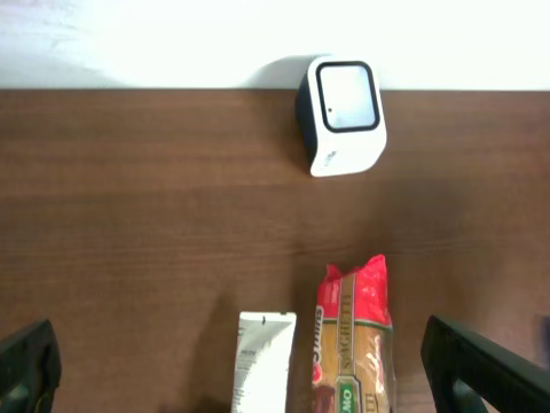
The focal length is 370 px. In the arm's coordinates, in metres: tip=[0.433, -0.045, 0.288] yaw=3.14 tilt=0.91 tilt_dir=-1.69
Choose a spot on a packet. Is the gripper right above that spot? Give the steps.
Packet: pixel (352, 345)
Spot straight below the gripper: (197, 374)
Gap right in the picture ≈ 0.141 m
Gap up in the picture ≈ 0.025 m
Picture right, in the arm's axes = (cos(yaw), sin(yaw)) = (cos(3.14), sin(3.14)) = (-1.000, 0.002)
Picture up, in the arm's axes = (-sin(yaw), cos(yaw)) = (-0.002, -1.000)
Move = gap right × picture right + gap up × picture up = 0.141 × (-1.000, 0.002) + 0.025 × (-0.002, -1.000) = (-0.141, -0.025) m
Target = tip + move = (0.433, -0.045) + (-0.141, -0.025) = (0.292, -0.070) m
Distance to move = √((-0.141)² + (-0.025)²) = 0.143 m
Lined up (within 0.02 m)? 0.143 ≥ 0.02, so no
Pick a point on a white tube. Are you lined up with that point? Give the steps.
White tube: pixel (266, 327)
Spot straight below the gripper: (197, 374)
Gap right in the picture ≈ 0.060 m
Gap up in the picture ≈ 0.040 m
Picture right, in the arm's axes = (cos(yaw), sin(yaw)) = (cos(3.14), sin(3.14)) = (-1.000, 0.002)
Picture up, in the arm's axes = (-sin(yaw), cos(yaw)) = (-0.002, -1.000)
Move = gap right × picture right + gap up × picture up = 0.060 × (-1.000, 0.002) + 0.040 × (-0.002, -1.000) = (-0.060, -0.040) m
Target = tip + move = (0.433, -0.045) + (-0.060, -0.040) = (0.373, -0.085) m
Distance to move = √((-0.060)² + (-0.040)²) = 0.072 m
Lined up (within 0.02 m)? 0.072 ≥ 0.02, so no
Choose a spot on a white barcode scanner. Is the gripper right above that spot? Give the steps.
White barcode scanner: pixel (339, 115)
Spot straight below the gripper: (197, 374)
Gap right in the picture ≈ 0.149 m
Gap up in the picture ≈ 0.281 m
Picture right, in the arm's axes = (cos(yaw), sin(yaw)) = (cos(3.14), sin(3.14)) = (-1.000, 0.002)
Picture up, in the arm's axes = (-sin(yaw), cos(yaw)) = (-0.002, -1.000)
Move = gap right × picture right + gap up × picture up = 0.149 × (-1.000, 0.002) + 0.281 × (-0.002, -1.000) = (-0.150, -0.281) m
Target = tip + move = (0.433, -0.045) + (-0.150, -0.281) = (0.283, -0.326) m
Distance to move = √((-0.150)² + (-0.281)²) = 0.319 m
Lined up (within 0.02 m)? 0.319 ≥ 0.02, so no
